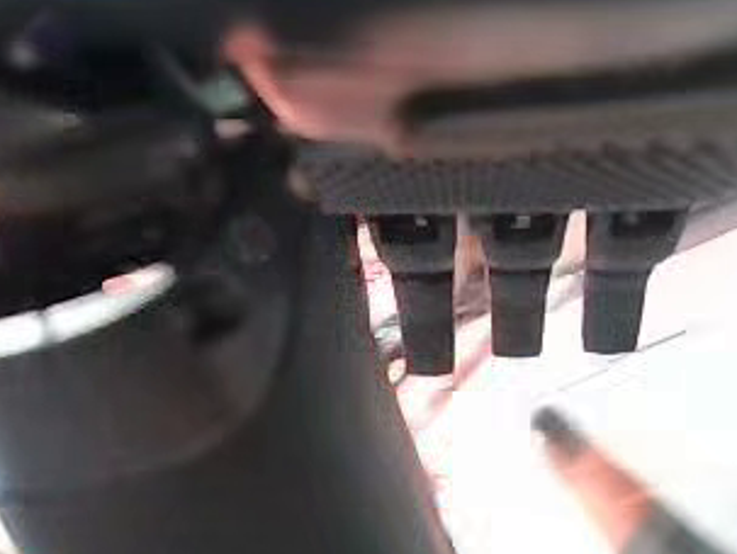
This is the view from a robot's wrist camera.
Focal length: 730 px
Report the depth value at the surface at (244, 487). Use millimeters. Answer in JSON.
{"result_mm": 60}
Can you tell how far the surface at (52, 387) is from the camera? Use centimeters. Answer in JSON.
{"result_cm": 5.6}
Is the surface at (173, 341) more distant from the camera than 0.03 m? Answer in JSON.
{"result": true}
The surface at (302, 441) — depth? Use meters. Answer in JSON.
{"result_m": 0.062}
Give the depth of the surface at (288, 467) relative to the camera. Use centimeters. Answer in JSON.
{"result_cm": 6.1}
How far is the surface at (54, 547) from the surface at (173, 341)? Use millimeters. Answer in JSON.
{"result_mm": 21}
